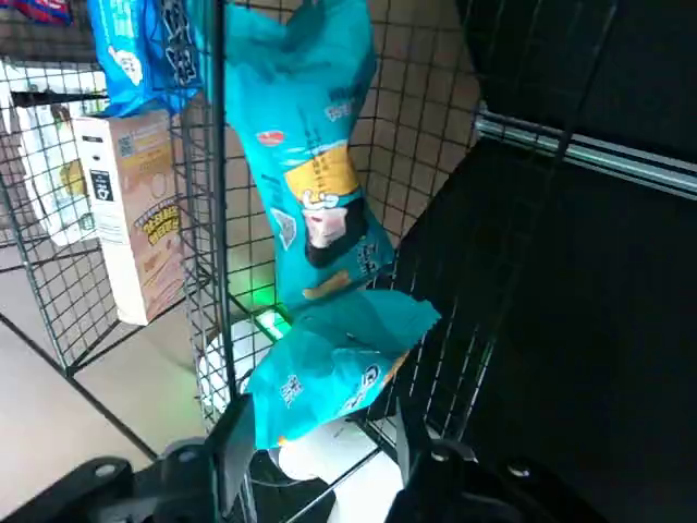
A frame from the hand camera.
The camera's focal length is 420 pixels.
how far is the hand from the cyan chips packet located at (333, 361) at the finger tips Around 1.8 centimetres, I'd say.
